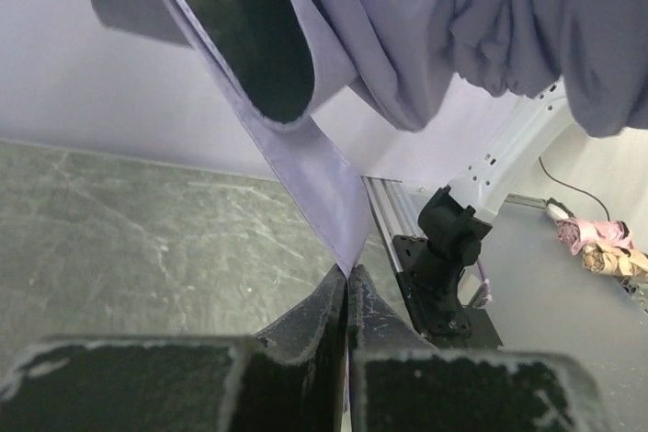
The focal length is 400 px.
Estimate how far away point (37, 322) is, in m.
0.38
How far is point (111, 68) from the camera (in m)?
0.58
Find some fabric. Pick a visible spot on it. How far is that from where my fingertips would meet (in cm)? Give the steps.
Where the fingertips would meet: pixel (350, 269), depth ≈ 14.9 cm
Fabric: pixel (580, 232), depth ≈ 79.8 cm
Forward = object depth − fingertip depth = 79.8 − 14.9 = 64.9 cm
Right of the fingertips ≈ 43.8 cm
Down from the fingertips ≈ 0.1 cm
Straight-line distance = √(forward² + right² + down²) = √(64.9² + 43.8² + 0.1²) = 78.3 cm
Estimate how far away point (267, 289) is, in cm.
50.0
